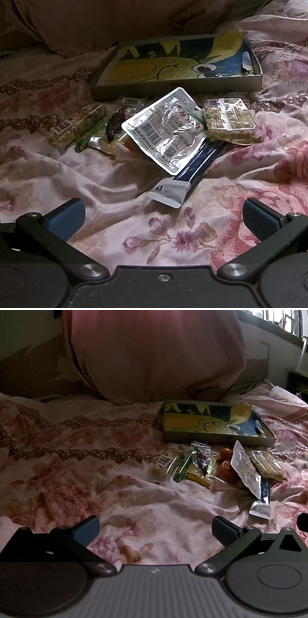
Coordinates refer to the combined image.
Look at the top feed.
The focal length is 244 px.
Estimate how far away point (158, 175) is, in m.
0.317
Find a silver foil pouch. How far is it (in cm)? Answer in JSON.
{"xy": [166, 130], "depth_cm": 34.9}
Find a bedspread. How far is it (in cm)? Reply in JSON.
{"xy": [307, 161], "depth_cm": 28.0}
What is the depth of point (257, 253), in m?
0.064
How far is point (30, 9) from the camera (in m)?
0.677
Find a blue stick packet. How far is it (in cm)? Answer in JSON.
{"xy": [187, 172], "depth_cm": 30.9}
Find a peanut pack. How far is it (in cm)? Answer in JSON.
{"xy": [69, 128], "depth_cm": 37.6}
